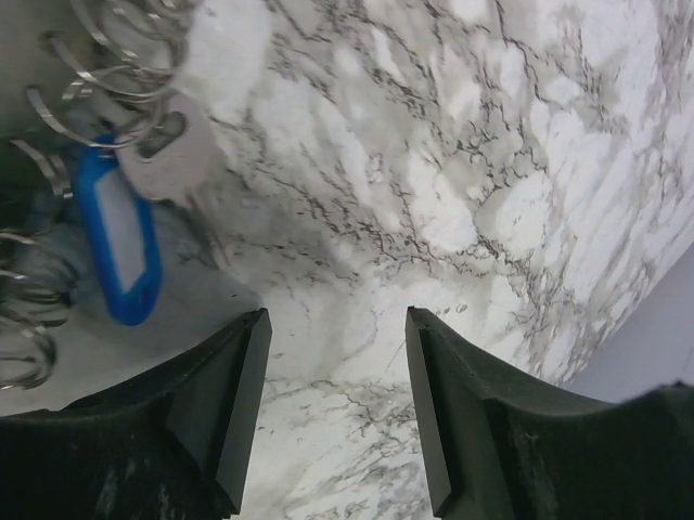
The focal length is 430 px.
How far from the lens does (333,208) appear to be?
0.486 ft

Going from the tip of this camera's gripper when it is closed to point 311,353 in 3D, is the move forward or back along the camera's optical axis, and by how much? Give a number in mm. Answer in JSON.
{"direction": "forward", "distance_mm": 34}

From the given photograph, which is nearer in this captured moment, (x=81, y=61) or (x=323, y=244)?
(x=81, y=61)

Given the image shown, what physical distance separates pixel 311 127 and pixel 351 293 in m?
0.075

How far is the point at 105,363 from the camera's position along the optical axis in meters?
0.126

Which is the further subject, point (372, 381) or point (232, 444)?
point (372, 381)

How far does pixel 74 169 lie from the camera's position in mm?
90

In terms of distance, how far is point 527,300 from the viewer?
0.299 metres

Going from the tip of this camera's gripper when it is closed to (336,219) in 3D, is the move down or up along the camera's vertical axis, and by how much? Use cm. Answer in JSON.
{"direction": "up", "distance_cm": 3.5}

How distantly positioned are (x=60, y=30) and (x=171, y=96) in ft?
0.075

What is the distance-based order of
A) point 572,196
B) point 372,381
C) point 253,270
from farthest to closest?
point 572,196 → point 372,381 → point 253,270

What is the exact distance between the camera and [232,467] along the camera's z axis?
0.108m

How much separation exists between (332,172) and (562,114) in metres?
0.133

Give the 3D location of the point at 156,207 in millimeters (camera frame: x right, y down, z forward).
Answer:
(-51, -15, 111)

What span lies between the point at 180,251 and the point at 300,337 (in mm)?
68

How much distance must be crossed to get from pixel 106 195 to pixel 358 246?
93 mm

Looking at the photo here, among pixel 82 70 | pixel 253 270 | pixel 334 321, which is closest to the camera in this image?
pixel 82 70

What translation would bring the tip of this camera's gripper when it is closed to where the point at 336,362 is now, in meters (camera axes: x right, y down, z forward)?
(-0.001, 0.027, 0.048)

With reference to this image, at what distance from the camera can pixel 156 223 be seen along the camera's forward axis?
4.47 inches

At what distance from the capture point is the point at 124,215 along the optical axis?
9.8 centimetres

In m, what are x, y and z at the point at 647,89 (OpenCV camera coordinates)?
(0.173, -0.101, 0.244)

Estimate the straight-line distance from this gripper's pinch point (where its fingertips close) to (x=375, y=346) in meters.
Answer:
0.067

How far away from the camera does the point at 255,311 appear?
0.146 m

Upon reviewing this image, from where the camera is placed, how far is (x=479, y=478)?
6.6 cm

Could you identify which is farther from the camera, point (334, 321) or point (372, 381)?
point (372, 381)

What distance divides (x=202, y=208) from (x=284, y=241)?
3.2 cm

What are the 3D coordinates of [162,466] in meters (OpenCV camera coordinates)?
(-0.031, 0.033, 0.069)
